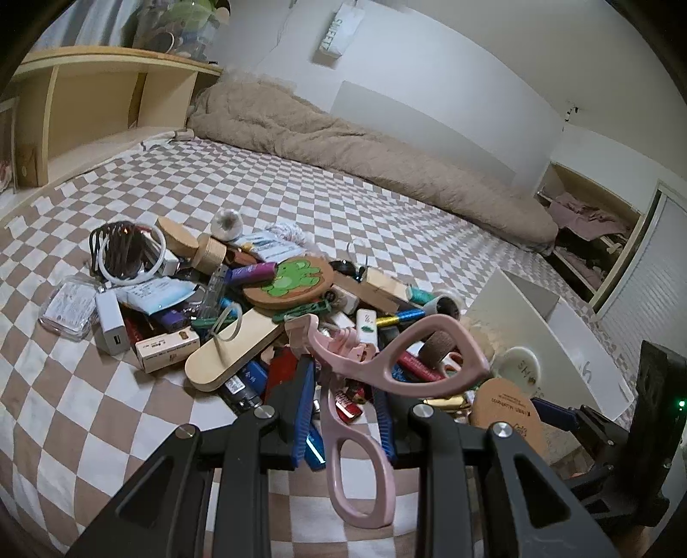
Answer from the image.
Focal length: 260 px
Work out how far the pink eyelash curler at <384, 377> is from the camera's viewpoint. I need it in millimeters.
87 mm
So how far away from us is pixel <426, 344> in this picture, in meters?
0.276 m
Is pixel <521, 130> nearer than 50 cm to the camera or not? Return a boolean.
false
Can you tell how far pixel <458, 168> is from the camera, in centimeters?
108.1 cm
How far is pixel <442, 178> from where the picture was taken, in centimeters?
100.0 cm
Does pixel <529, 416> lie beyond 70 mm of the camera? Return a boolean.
true
